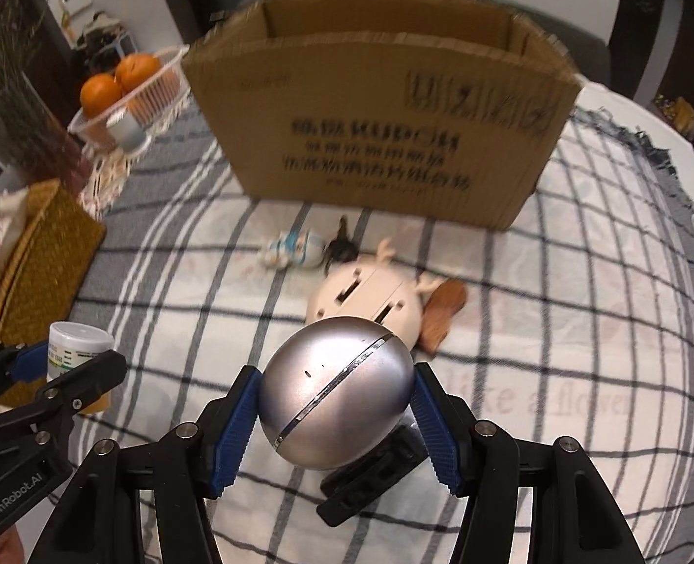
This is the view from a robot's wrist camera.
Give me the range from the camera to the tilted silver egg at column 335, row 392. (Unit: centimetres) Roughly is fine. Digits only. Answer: 9
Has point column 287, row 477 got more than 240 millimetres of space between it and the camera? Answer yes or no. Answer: no
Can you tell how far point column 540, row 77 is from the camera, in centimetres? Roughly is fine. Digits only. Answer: 10
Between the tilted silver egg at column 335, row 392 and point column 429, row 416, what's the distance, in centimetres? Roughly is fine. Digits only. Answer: 3
